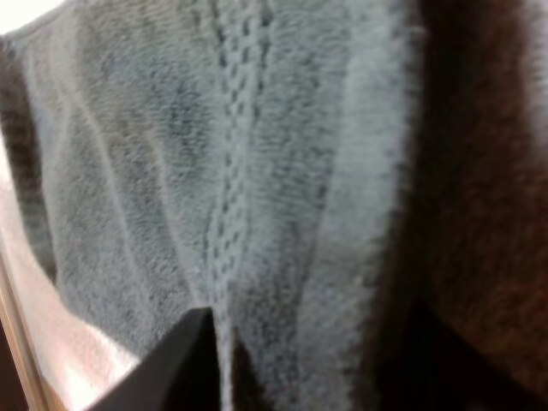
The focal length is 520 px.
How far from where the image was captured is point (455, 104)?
0.334 feet

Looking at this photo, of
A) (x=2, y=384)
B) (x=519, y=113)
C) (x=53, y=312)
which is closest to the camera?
(x=519, y=113)

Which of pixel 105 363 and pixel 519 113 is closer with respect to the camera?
pixel 519 113

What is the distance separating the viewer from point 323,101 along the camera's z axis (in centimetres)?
11.3

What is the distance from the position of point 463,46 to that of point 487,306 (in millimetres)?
53

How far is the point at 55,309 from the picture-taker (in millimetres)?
423

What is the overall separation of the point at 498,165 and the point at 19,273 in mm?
516

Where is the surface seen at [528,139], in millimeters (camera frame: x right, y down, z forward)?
(45, -13, 96)

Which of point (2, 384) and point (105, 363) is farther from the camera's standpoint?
point (2, 384)

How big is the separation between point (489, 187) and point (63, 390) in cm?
49.6

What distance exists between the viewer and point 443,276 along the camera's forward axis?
0.370ft

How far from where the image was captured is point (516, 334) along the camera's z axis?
0.107 metres

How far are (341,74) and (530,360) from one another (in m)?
0.070

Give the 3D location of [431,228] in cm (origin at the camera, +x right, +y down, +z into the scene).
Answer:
(3.2, 0.3, 11.1)

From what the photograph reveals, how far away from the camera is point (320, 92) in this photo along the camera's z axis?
11.3 centimetres

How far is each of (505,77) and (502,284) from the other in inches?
1.60

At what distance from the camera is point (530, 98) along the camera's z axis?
0.094m

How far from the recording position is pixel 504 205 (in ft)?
0.334

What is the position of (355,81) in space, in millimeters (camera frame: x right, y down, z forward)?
(15, -27, 106)

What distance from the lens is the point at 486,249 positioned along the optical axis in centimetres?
10.6

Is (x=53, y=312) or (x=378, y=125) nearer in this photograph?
(x=378, y=125)

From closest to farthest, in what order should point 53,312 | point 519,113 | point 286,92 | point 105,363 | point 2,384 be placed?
1. point 519,113
2. point 286,92
3. point 105,363
4. point 53,312
5. point 2,384
